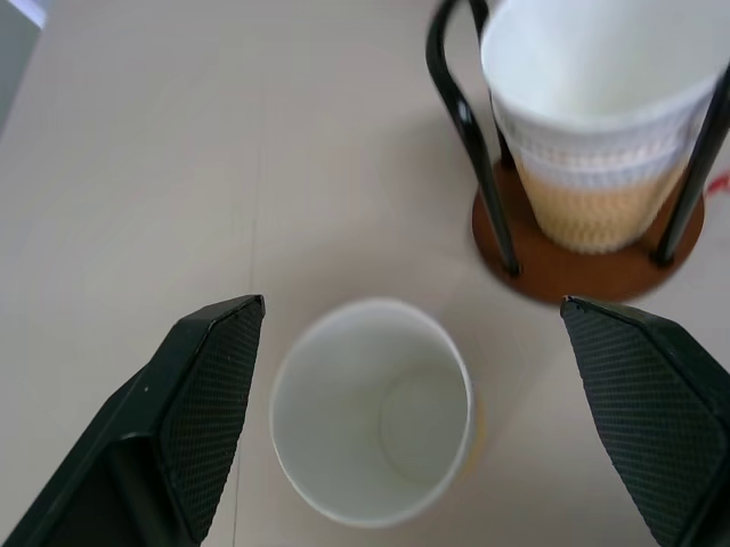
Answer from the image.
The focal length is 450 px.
**Question:** What's the depth to the cup seen at (x=371, y=411)? In inches, please.
**Answer:** 8.6 inches

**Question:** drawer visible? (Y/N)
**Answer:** N

